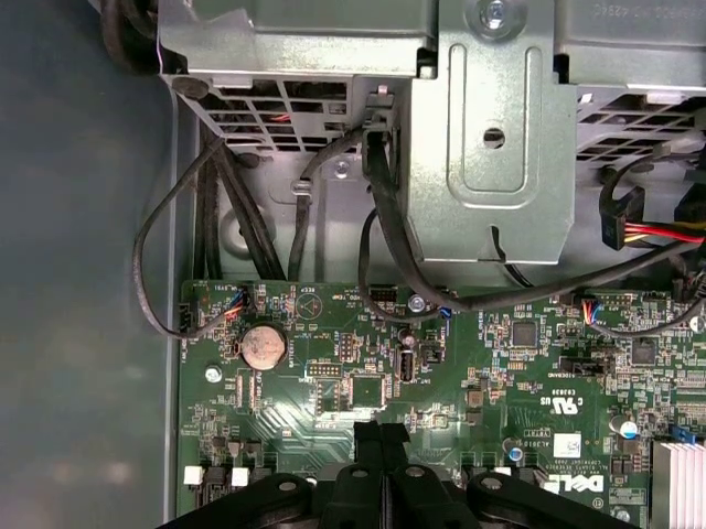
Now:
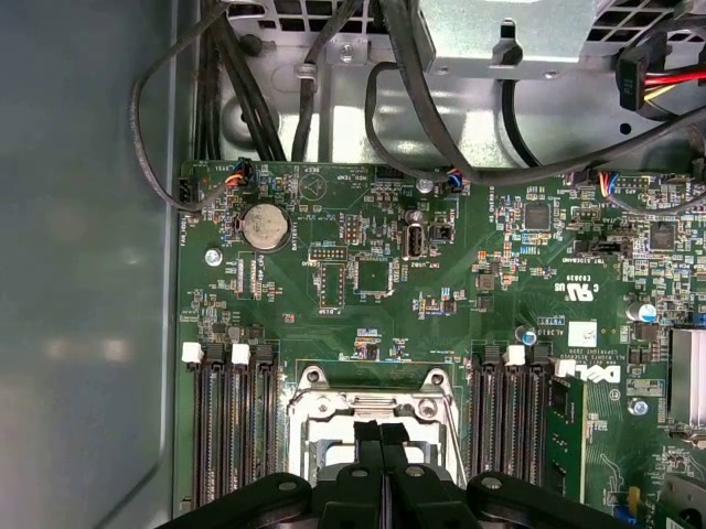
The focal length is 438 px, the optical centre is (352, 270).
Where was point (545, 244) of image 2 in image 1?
[532, 359]
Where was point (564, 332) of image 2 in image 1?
[549, 443]
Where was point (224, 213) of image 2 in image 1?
[223, 331]
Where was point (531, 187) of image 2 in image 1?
[518, 306]
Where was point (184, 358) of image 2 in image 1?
[186, 480]
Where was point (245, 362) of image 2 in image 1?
[244, 483]
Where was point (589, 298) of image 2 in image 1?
[574, 411]
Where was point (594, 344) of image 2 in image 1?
[578, 455]
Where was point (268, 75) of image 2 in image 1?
[265, 186]
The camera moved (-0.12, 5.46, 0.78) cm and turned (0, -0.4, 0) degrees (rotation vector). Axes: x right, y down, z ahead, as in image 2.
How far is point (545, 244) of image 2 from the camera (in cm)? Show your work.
Match in image 1: (532, 359)
Lens distortion: small
With the camera's turn undone = (532, 359) rotated by (0, 0.4, 0) degrees = (536, 359)
Shift in y = 359 - 244 = 115 px
Pixels from centre = 359 - 270 = 89 px
Depth = (focal length * move down - pixels from centre * move ahead) / shift = (438 * 5.46 - 89 * 0.78) / 115 = (2391.48 - 69.42) / 115 = 2322.06 / 115 = 20.2 cm
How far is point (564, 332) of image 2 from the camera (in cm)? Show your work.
Match in image 1: (549, 443)
Lens distortion: small
With the camera's turn undone = (549, 443) rotated by (0, 0.4, 0) degrees = (553, 444)
Shift in y = 444 - 332 = 112 px
Pixels from centre = 444 - 270 = 174 px
Depth = (focal length * move down - pixels from centre * move ahead) / shift = (438 * 5.46 - 174 * 0.78) / 112 = (2391.48 - 135.72) / 112 = 2255.76 / 112 = 20.1 cm
